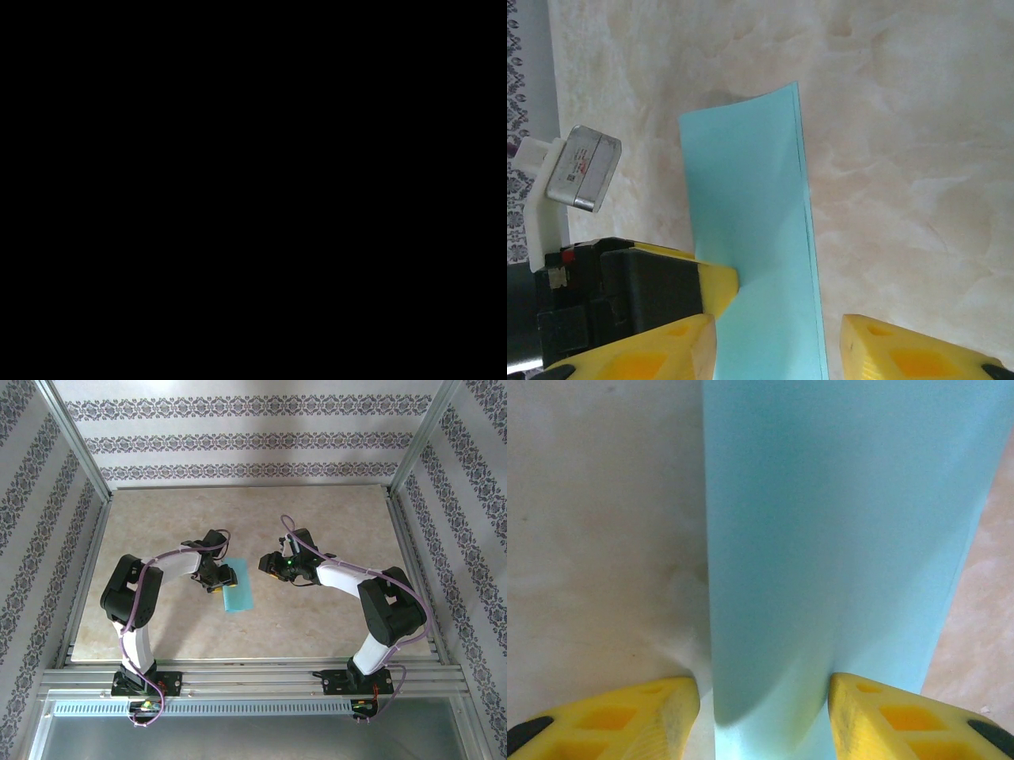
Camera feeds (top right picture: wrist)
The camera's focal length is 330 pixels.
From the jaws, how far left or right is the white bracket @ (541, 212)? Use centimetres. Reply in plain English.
Close to 12 centimeters left.
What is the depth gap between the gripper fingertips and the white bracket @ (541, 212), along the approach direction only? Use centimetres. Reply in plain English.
8 centimeters from the fingertips.
